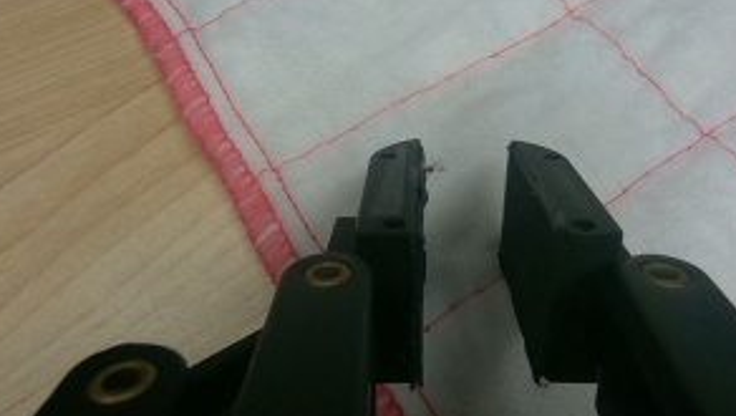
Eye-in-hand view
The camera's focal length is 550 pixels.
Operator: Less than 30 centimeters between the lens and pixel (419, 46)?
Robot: Yes
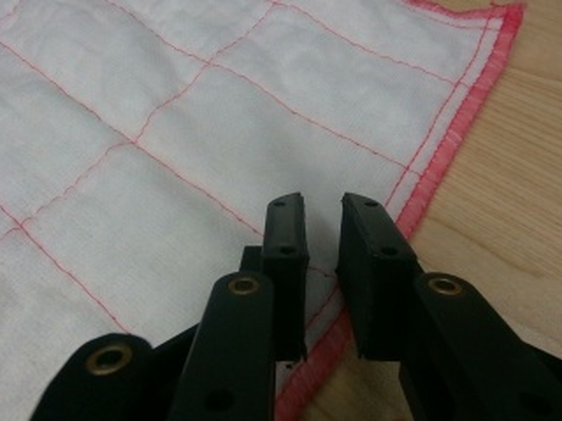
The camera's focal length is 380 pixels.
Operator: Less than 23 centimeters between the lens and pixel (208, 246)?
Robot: Yes
